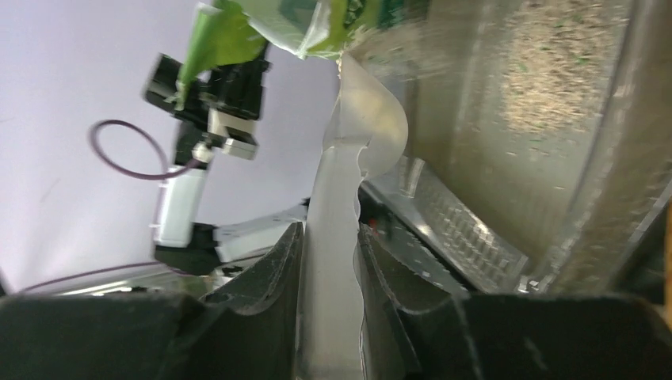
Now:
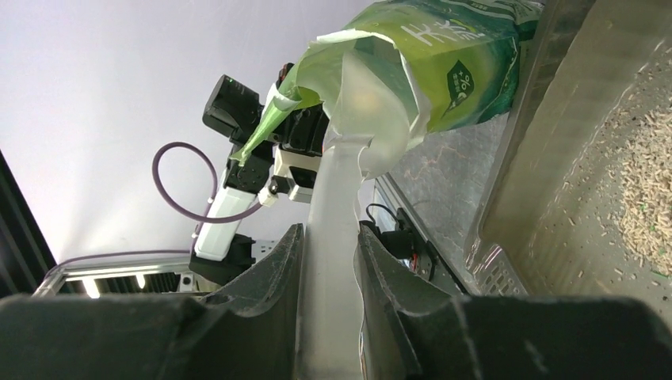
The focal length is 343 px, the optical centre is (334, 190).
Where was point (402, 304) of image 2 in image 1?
on the gripper
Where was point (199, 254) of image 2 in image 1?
[162, 243]
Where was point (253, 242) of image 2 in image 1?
[215, 228]
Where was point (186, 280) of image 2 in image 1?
[157, 290]
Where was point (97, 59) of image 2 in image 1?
[37, 73]
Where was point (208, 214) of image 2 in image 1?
[163, 200]
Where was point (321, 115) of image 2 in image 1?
[255, 74]
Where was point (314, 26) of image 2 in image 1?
hidden
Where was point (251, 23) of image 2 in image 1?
[190, 26]
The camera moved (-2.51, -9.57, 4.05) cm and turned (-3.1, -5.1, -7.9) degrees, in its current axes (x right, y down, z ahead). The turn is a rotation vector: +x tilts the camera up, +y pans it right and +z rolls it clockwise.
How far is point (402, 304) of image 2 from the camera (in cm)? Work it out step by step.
In image 1: it moves with the camera, so can't triangulate
Estimated depth ≈ 6.8 cm
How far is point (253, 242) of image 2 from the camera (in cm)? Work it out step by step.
In image 1: (215, 228)
Lens distortion: small
With the camera's turn undone = (215, 228) rotated by (3.1, 5.1, 7.9) degrees = (246, 194)
Shift in y = 194 - 242 = -48 px
Pixels from centre = 194 - 190 = 4 px
Depth = (focal length * move down - pixels from centre * move ahead) / shift = (343 * (-9.57) - 4 * 4.05) / (-48) = (-3282.51 - 16.2) / (-48) = -3298.71 / (-48) = 68.7 cm
